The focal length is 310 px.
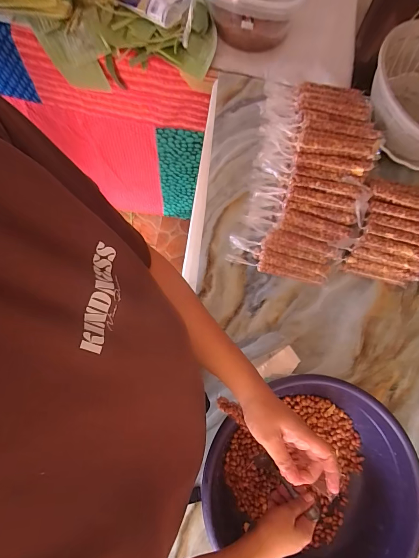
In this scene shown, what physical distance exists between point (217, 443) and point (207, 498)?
3.70 inches

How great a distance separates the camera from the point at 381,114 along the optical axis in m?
0.67

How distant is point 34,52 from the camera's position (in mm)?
878

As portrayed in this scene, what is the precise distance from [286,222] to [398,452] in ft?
1.46

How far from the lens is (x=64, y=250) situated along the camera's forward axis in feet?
0.60

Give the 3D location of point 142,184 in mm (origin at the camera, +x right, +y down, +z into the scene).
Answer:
(-254, -337, 1283)

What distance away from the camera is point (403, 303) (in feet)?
2.10

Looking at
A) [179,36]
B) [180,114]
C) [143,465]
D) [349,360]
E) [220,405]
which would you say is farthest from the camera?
[180,114]

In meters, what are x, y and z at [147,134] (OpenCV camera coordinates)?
(-0.188, -0.423, 1.057)

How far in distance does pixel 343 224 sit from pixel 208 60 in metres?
0.52

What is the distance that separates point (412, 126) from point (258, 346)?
0.51m

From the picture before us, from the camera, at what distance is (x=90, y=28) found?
32.71 inches

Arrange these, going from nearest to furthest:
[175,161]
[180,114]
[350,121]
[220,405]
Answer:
[220,405] < [350,121] < [180,114] < [175,161]

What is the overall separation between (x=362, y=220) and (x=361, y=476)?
47.7 cm

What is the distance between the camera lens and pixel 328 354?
0.59 m

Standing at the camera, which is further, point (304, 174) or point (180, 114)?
point (180, 114)

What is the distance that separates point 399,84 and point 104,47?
67.1 centimetres

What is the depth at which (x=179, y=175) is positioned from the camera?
118.9 centimetres

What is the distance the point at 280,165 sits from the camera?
2.109 feet

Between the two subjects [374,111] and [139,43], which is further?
[139,43]

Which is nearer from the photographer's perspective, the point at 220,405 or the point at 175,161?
the point at 220,405

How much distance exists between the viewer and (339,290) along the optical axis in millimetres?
645

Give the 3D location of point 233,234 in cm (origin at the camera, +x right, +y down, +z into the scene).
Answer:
(4.9, -8.0, 65.8)
